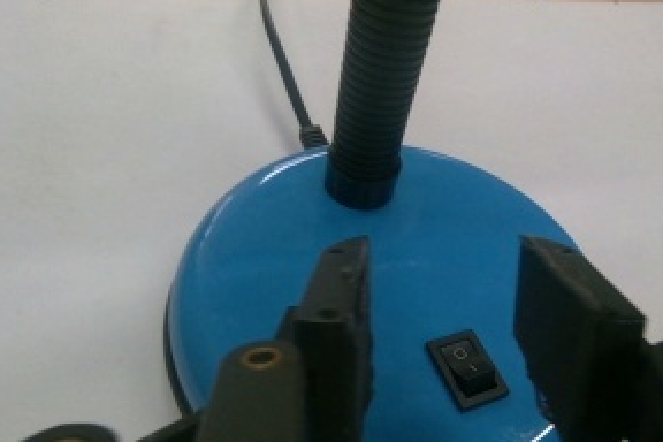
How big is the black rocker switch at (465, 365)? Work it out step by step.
True span ≈ 1.9 cm
Edges: (451, 336), (483, 400)
Span in the image = √((483 − 451)² + (400 − 336)²) = 72 px
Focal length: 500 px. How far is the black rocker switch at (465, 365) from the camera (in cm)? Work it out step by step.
Depth = focal length × true span ÷ span in the image = 500 × 1.9 ÷ 72 = 13.2 cm
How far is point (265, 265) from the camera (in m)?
0.143
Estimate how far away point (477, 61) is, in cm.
29.2
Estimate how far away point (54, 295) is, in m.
0.152
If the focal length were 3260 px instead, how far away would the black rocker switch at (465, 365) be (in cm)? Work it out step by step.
Depth = focal length × true span ÷ span in the image = 3260 × 1.9 ÷ 72 = 86.0 cm
